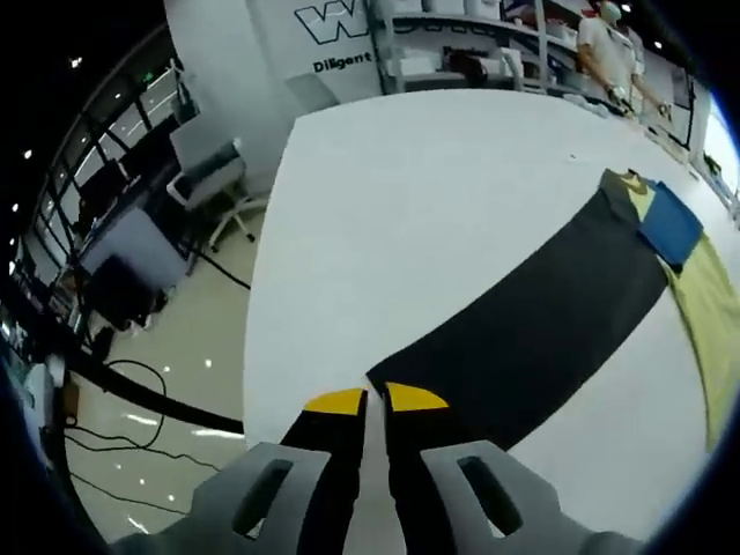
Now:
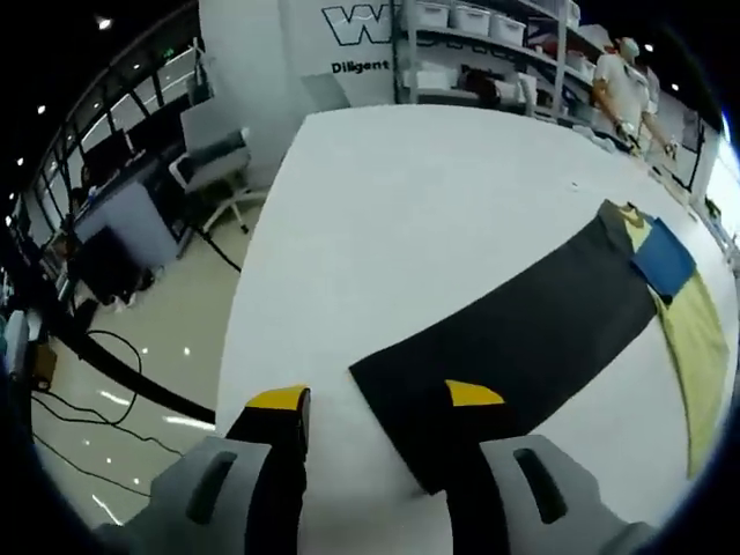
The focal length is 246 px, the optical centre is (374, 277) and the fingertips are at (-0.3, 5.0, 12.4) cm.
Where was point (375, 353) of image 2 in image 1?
[391, 356]
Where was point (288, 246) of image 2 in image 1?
[294, 258]
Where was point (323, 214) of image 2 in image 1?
[324, 220]
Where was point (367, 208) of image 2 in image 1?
[367, 208]
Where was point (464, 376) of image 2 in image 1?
[480, 370]
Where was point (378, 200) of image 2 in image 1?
[377, 199]
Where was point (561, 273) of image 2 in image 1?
[568, 254]
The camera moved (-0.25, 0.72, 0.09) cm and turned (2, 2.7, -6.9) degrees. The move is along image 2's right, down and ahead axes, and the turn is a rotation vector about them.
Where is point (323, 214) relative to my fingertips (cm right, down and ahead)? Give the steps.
Same point in image 1: (324, 220)
Lens distortion: small
With the camera's turn undone = (324, 220) rotated by (-2, -2.7, 6.9) degrees = (319, 222)
Shift in y = 222 - 214 = 8 px, too small to triangulate
Estimated depth ≈ 24.7 cm
Right of the camera ≈ -5.4 cm
Down from the camera ≈ -6.5 cm
From the fingertips = (right, down, depth) - fingertips = (-5.4, -6.5, 24.7) - (-0.3, 5.0, 12.4) = (-5.1, -11.5, 12.3) cm
If I closed now, would that point be between the fingertips? no
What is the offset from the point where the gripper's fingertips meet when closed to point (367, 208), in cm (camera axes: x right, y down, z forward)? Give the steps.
Same point in image 1: (367, 208)
Lens distortion: small
With the camera's turn undone = (367, 208) rotated by (-2, -2.7, 6.9) degrees = (363, 216)
Shift in y = 216 - 208 = 8 px, too small to triangulate
Estimated depth ≈ 24.9 cm
Right of the camera = (x - centre x) * depth / focal length = (367 - 374) * 24.9 / 246 = -0.7 cm
Down from the camera = (y - centre y) * depth / focal length = (208 - 277) * 24.9 / 246 = -7.0 cm
From the fingertips = (right, down, depth) - fingertips = (-0.7, -7.0, 24.9) - (-0.3, 5.0, 12.4) = (-0.4, -12.0, 12.5) cm
If I closed now, would that point be between the fingertips? no
